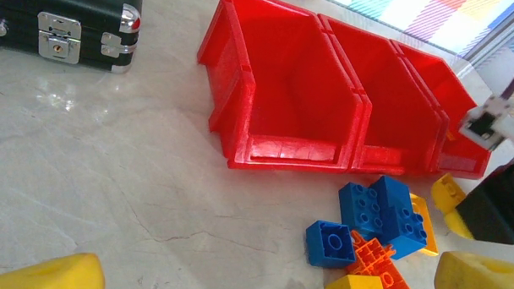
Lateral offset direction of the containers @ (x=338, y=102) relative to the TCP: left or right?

right

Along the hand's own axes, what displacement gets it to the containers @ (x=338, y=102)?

right: 7.0 centimeters, down: 3.1 centimeters, forward: 23.9 centimeters

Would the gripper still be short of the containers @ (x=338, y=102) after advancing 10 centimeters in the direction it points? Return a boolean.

true

